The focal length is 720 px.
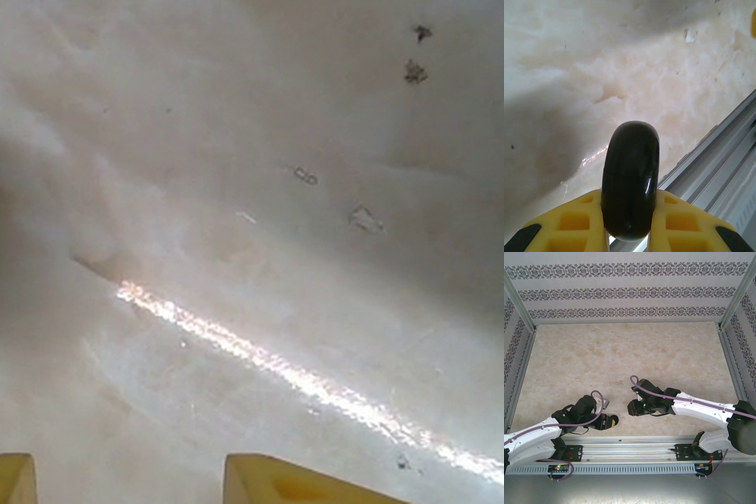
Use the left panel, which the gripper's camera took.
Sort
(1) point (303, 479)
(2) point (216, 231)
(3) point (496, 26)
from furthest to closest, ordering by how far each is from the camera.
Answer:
(2) point (216, 231), (3) point (496, 26), (1) point (303, 479)

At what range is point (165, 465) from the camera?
0.599ft

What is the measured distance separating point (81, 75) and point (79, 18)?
1.4cm

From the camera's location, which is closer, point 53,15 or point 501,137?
point 501,137

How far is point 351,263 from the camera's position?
0.528 ft

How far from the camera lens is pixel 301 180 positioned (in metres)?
0.161

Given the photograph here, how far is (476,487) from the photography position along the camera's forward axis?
0.529 ft

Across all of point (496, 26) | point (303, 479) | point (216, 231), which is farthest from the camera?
point (216, 231)

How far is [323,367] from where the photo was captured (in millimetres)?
167

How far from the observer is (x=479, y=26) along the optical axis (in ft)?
0.480

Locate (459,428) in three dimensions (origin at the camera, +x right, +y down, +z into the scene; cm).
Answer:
(4.2, 3.6, 16.0)

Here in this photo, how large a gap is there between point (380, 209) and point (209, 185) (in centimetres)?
3.8

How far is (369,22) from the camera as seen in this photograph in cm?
15.2

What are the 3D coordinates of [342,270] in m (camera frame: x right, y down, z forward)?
(0.019, 0.004, 0.162)

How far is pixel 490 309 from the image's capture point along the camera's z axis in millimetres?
155

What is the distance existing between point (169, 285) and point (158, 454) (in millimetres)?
44

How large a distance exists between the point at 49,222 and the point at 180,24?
60 mm

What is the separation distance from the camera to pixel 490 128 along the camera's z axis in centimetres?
14.9

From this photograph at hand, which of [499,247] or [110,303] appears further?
[110,303]

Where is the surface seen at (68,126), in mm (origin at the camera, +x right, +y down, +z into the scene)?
(-46, -31, 175)

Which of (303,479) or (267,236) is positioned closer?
(303,479)

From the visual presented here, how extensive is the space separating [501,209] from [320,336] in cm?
4.6

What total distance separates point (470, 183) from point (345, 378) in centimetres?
4.9
